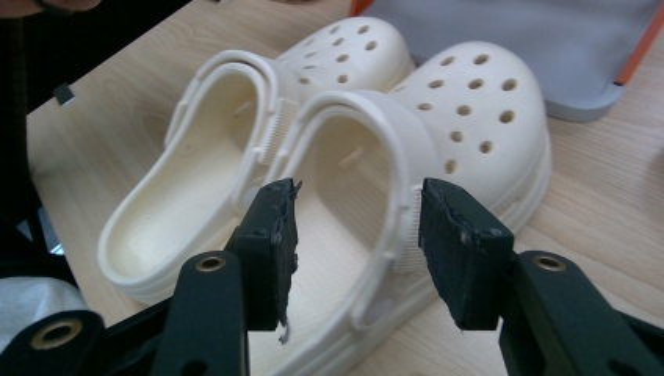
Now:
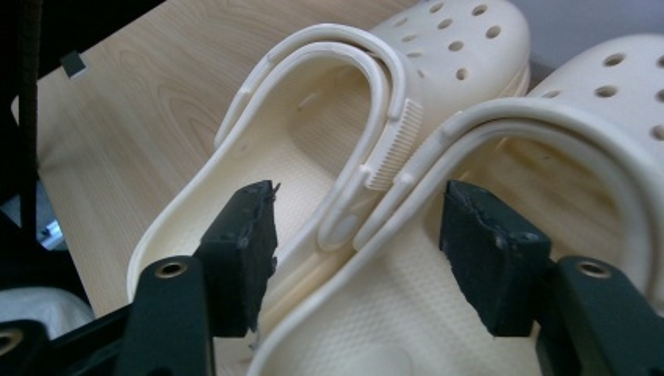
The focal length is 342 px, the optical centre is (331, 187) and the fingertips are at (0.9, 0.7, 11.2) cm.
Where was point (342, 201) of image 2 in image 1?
[244, 174]
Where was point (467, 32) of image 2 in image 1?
[352, 47]
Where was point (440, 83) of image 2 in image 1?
[323, 86]
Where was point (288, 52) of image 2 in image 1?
[209, 72]
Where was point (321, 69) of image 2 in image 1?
[239, 83]
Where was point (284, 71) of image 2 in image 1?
[208, 86]
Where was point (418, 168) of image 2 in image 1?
[288, 145]
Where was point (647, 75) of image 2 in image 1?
[466, 71]
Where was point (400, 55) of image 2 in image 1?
[276, 69]
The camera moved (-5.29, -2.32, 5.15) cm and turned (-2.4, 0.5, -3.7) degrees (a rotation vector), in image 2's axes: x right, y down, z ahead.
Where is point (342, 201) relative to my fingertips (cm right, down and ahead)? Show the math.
Same point in image 1: (244, 174)
Lens distortion: small
With the camera's turn undone = (244, 174) rotated by (2.4, -0.5, 3.7) degrees = (242, 154)
Shift in x = 242 − 342 = -100 px
Pixels from centre = 242 − 331 = -89 px
Depth = (focal length × move right − pixels from centre × move ahead) ÷ shift = (342 × (-5.29) − (-89) × 5.15) ÷ (-100) = (-1809.18 − (-458.35)) ÷ (-100) = -1350.83 ÷ (-100) = 13.5 cm
Right of the camera = (x − centre x) × depth ÷ focal length = (342 − 331) × 13.5 ÷ 342 = 0.4 cm
Down from the camera = (y − centre y) × depth ÷ focal length = (201 − 187) × 13.5 ÷ 342 = 0.6 cm
From the fingertips = (right, down, depth) − fingertips = (0.4, 0.6, 13.5) − (0.9, 0.7, 11.2) = (-0.5, -0.1, 2.3) cm
If I closed now, would that point be between the fingertips? no
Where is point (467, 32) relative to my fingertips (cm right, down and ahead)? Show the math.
Same point in image 1: (352, 47)
Lens distortion: small
With the camera's turn undone = (352, 47) rotated by (2.4, -0.5, 3.7) degrees = (359, 32)
Shift in x = 359 − 467 = -108 px
Pixels from centre = 359 − 331 = 28 px
Depth = (focal length × move right − pixels from centre × move ahead) ÷ shift = (342 × (-5.29) − 28 × 5.15) ÷ (-108) = (-1809.18 − 144.2) ÷ (-108) = -1953.38 ÷ (-108) = 18.1 cm
Right of the camera = (x − centre x) × depth ÷ focal length = (467 − 331) × 18.1 ÷ 342 = 7.2 cm
Down from the camera = (y − centre y) × depth ÷ focal length = (32 − 187) × 18.1 ÷ 342 = -8.2 cm
From the fingertips = (right, down, depth) − fingertips = (7.2, -8.2, 18.1) − (0.9, 0.7, 11.2) = (6.3, -8.9, 6.9) cm
If I closed now, would that point be between the fingertips? no
